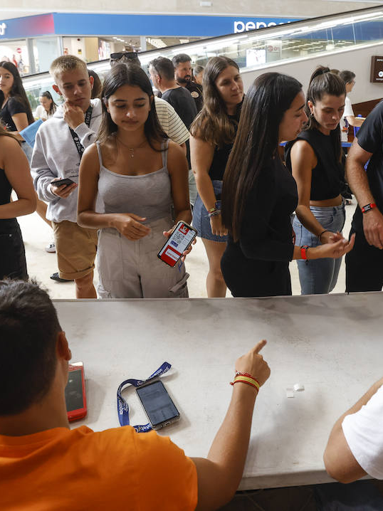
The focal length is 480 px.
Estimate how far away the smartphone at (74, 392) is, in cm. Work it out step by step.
Edges: (73, 362), (77, 421)
Physical size across the view ≈ 16.3 cm
Size in pixels = √((77 - 73)² + (421 - 362)²) = 59 px
Depth = focal length × physical size / size in pixels = 480 × 16.3 / 59 = 132.6 cm
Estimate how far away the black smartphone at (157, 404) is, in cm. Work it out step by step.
Edges: (143, 383), (165, 426)
Physical size across the view ≈ 13.2 cm
Size in pixels = √((165 - 143)² + (426 - 383)²) = 48 px
Depth = focal length × physical size / size in pixels = 480 × 13.2 / 48 = 132.0 cm
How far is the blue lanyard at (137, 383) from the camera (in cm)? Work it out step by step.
Edges: (164, 361), (142, 432)
Physical size across the view ≈ 20.2 cm
Size in pixels = √((164 - 142)² + (432 - 361)²) = 74 px
Depth = focal length × physical size / size in pixels = 480 × 20.2 / 74 = 131.0 cm
